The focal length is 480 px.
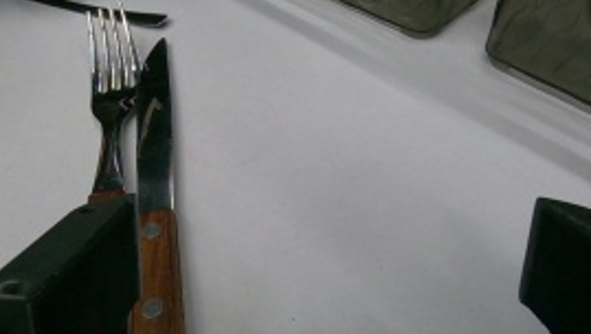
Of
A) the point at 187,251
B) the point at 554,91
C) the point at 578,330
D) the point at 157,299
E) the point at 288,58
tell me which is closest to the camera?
the point at 578,330

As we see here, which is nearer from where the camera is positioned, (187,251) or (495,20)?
(187,251)

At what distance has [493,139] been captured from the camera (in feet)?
0.572

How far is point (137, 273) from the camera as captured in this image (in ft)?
0.297

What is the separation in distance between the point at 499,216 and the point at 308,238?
0.202 feet

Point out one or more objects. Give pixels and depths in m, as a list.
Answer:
- fork (113, 84): 0.212 m
- knife (157, 205): 0.160 m

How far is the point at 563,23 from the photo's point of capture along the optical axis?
0.170 meters

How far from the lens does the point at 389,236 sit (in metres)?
0.153

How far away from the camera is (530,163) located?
0.166 meters

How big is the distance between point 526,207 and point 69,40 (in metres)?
0.225

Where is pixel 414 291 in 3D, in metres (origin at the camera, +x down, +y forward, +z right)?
(0.037, 0.140, 0.035)

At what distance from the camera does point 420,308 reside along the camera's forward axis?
0.136 m

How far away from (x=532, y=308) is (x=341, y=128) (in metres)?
0.104

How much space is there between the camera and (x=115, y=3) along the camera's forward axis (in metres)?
0.263

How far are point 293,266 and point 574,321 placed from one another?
8.2 centimetres

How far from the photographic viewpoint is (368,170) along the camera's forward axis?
17.1 centimetres

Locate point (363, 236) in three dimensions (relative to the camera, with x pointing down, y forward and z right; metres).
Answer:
(0.022, 0.153, 0.022)

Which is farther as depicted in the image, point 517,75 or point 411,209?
point 517,75
